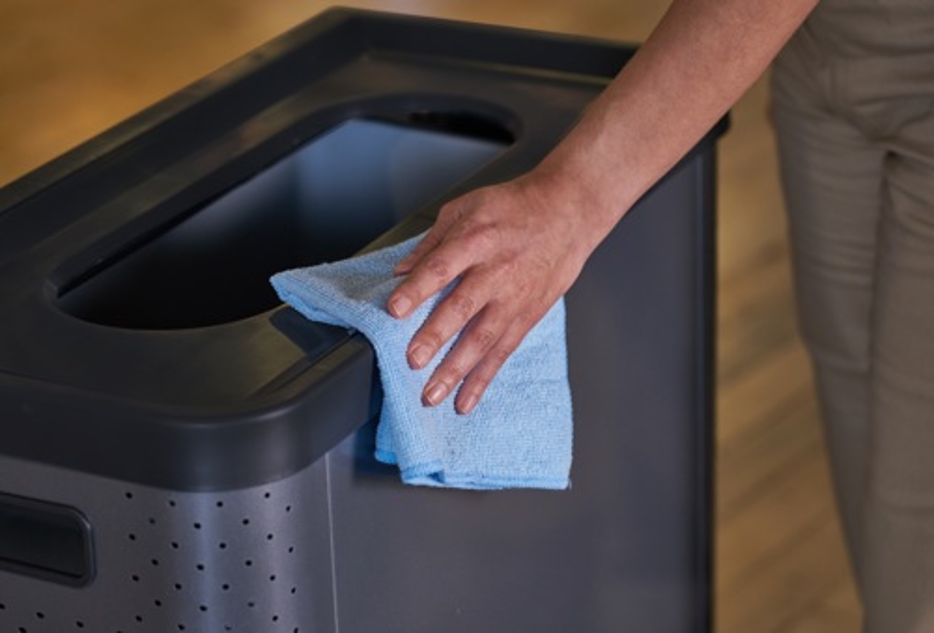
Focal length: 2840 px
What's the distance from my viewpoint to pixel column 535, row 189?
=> Roughly 7ft from the viewpoint.
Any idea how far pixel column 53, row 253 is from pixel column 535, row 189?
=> Straight line: 1ft.
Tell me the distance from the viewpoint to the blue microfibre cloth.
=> Depth: 6ft.
